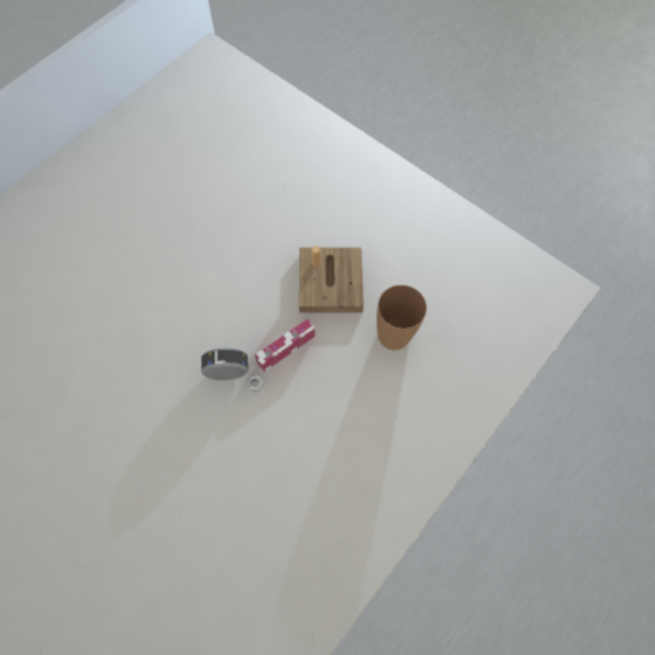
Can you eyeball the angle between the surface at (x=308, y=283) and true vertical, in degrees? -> 89
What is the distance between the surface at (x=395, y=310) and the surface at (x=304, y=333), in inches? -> 7
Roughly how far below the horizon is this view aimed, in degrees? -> 67
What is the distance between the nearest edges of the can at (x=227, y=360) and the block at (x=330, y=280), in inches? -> 6
